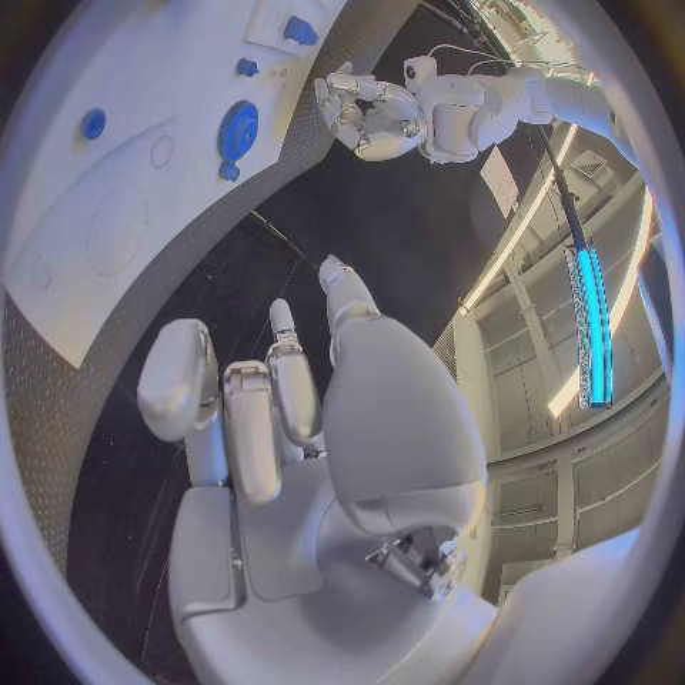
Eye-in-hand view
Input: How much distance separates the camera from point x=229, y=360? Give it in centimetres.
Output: 66.4
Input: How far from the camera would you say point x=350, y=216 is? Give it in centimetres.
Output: 88.1
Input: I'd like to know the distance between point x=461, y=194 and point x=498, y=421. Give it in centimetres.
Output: 257.4
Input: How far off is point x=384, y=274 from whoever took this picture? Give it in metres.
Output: 1.005
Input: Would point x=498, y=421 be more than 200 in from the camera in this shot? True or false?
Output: false
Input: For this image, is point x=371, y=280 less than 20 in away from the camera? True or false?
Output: false
